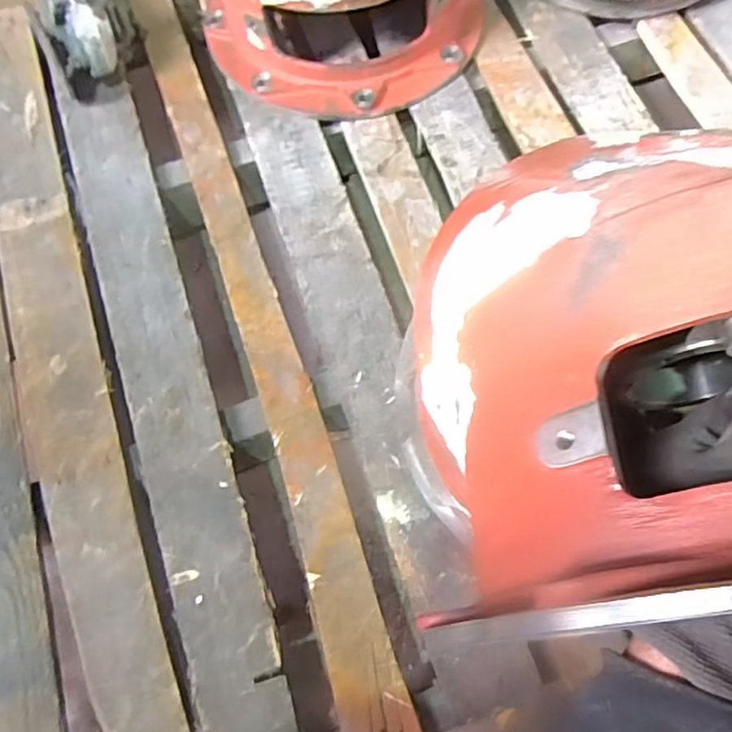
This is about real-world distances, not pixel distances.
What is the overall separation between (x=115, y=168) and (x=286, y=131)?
19.3cm

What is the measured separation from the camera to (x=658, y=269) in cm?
22.4

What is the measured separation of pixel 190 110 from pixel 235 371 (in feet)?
1.00

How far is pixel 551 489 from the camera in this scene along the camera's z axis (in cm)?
23.2

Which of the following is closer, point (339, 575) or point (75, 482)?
point (339, 575)

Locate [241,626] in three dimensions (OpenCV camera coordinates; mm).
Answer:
(-102, 221, 510)

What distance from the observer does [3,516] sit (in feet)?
1.95

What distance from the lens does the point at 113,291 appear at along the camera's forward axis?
683 mm

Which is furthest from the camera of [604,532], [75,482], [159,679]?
[75,482]

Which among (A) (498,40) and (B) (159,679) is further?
(A) (498,40)

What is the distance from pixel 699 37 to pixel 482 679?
77.2 centimetres

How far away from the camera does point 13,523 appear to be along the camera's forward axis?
59.2 centimetres

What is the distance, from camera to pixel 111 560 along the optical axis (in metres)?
0.56

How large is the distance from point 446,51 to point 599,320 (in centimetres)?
61.6

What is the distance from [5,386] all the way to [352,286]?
0.35 meters

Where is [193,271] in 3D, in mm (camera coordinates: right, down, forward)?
(-205, -109, 809)

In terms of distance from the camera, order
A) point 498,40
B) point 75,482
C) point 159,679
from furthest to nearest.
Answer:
point 498,40 → point 75,482 → point 159,679

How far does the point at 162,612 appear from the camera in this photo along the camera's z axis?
532 mm

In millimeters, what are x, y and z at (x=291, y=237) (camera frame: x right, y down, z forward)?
(-72, -130, 679)

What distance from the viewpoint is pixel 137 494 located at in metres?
0.58

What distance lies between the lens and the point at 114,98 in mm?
793

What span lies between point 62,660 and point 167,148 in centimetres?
58.8

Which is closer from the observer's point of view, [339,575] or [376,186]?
[339,575]
